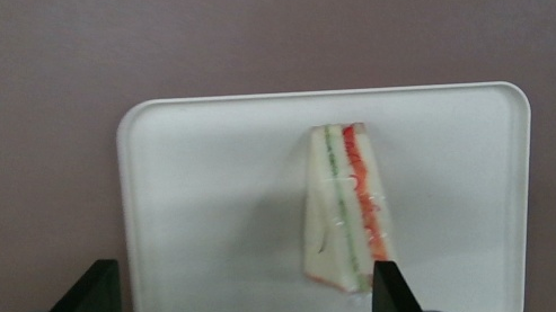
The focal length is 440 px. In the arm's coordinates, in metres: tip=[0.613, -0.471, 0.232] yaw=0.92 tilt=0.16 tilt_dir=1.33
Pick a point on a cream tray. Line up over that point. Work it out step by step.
Cream tray: at (212, 188)
Going straight down, the gripper lands at: (229, 161)
Offset right in the picture ≈ -0.015 m
Offset up in the picture ≈ -0.024 m
Picture right, in the arm's axes = (cos(yaw), sin(yaw)) = (cos(0.92), sin(0.92)) = (0.606, 0.796)
Picture up, in the arm's axes = (-sin(yaw), cos(yaw)) = (-0.796, 0.606)
Move = offset right * picture right + offset up * picture up = -0.015 * (0.606, 0.796) + (-0.024) * (-0.796, 0.606) = (0.010, -0.026) m
Goal = tip + move = (0.613, -0.471) + (0.010, -0.026) = (0.623, -0.497) m
Distance to move = sqrt(0.010^2 + (-0.026)^2) = 0.028 m
Already lined up (within 0.02 m)? 0.028 >= 0.02, so no
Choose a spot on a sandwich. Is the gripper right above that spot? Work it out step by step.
Sandwich: at (345, 205)
Going straight down, the gripper lands at: (229, 161)
Offset right in the picture ≈ 0.091 m
Offset up in the picture ≈ -0.032 m
Picture right, in the arm's axes = (cos(yaw), sin(yaw)) = (cos(0.92), sin(0.92)) = (0.606, 0.796)
Picture up, in the arm's axes = (-sin(yaw), cos(yaw)) = (-0.796, 0.606)
Move = offset right * picture right + offset up * picture up = 0.091 * (0.606, 0.796) + (-0.032) * (-0.796, 0.606) = (0.081, 0.053) m
Goal = tip + move = (0.613, -0.471) + (0.081, 0.053) = (0.694, -0.418) m
Distance to move = sqrt(0.081^2 + 0.053^2) = 0.097 m
Lined up (within 0.02 m)? 0.097 >= 0.02, so no
